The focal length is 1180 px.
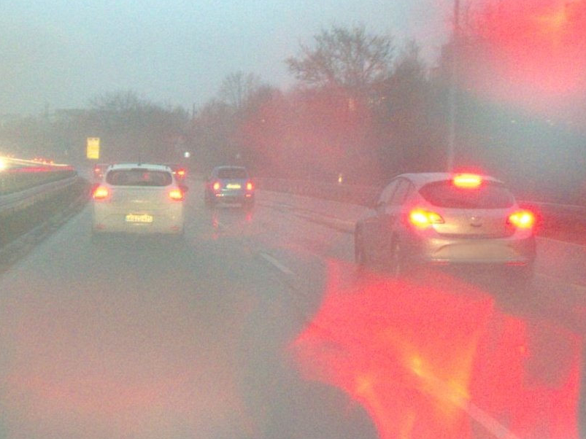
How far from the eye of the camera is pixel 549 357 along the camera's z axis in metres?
14.4

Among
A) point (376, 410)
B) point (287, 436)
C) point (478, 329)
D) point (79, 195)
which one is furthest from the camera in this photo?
point (79, 195)

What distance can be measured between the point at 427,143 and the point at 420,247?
3.99 feet

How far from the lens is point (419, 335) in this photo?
14.5m

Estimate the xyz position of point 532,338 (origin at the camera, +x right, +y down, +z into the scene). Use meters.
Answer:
(2.83, 1.35, 14.44)

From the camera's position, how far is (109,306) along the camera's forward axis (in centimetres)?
2029

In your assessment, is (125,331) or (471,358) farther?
(125,331)

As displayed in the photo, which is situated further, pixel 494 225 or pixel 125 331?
pixel 125 331

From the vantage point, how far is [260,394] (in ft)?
26.3

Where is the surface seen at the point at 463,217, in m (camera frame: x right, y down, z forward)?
(2.06, -0.03, 14.57)

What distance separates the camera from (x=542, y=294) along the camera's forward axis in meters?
14.5

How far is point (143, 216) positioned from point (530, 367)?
27.0ft

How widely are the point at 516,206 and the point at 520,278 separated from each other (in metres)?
0.84

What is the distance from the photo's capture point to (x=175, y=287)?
20494 mm

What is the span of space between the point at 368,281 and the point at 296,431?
745 cm

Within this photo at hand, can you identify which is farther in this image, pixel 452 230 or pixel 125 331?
pixel 125 331

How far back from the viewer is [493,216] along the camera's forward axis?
1460cm

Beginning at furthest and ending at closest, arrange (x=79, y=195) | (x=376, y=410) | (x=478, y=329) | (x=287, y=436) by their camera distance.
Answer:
(x=79, y=195), (x=478, y=329), (x=376, y=410), (x=287, y=436)

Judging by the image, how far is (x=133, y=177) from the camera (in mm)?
20282

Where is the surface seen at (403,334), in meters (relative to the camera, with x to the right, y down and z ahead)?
(1.32, 1.32, 14.51)

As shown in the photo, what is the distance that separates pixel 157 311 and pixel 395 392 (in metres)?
12.3

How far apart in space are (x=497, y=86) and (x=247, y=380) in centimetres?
715

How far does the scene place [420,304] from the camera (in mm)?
14537
